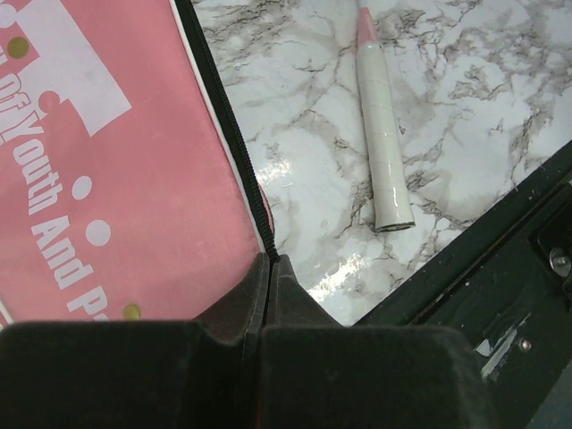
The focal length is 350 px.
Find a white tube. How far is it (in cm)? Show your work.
Pixel: (394, 214)
Opposite edges: (363, 120), (395, 117)
Apparent size = sqrt((395 - 363)^2 + (120 - 117)^2) = 32 px
Actual size ≈ 2.5 cm
Distance from the camera = focal length * actual size / apparent size = 350 * 2.5 / 32 = 27.3 cm
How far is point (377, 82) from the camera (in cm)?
29.2
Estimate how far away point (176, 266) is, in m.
0.17
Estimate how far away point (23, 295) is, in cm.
17.7
